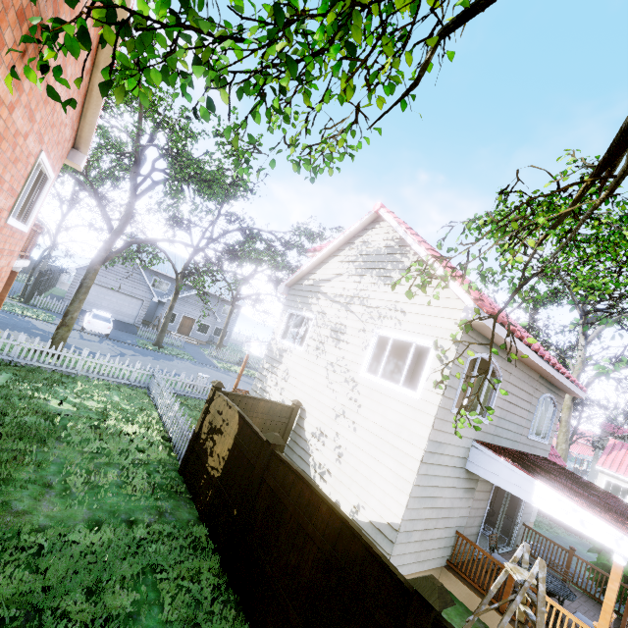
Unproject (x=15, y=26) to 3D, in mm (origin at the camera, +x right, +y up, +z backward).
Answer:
(-2888, 2784, -3035)

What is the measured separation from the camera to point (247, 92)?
11.8ft

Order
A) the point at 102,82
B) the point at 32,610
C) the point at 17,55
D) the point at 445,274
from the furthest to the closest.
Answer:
the point at 445,274 → the point at 32,610 → the point at 17,55 → the point at 102,82

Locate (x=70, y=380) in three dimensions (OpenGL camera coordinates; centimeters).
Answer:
(-931, -253, -1199)

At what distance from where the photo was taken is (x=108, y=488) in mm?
6727

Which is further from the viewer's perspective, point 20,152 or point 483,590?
point 483,590

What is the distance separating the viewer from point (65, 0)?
7.14 ft

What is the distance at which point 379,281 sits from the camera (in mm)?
9633

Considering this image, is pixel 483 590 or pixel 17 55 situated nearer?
pixel 17 55

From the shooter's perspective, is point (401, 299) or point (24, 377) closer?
point (401, 299)

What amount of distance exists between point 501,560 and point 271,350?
31.5 feet

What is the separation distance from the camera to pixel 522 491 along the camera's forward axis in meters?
6.92

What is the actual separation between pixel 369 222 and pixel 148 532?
33.5 feet

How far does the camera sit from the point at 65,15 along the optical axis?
3.99 m

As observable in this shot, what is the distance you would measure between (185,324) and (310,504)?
114 ft

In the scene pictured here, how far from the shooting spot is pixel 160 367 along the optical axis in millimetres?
19922

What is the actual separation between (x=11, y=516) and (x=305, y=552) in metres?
4.92

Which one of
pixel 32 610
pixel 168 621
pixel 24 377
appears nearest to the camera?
pixel 32 610

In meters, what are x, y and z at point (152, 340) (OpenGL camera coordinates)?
(-14.56, -2.35, -28.33)

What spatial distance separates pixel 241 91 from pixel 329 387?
7.75 meters

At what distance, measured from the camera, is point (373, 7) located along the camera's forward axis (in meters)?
3.54

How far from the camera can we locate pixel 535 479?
681 centimetres

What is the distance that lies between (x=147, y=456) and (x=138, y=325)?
23703 mm
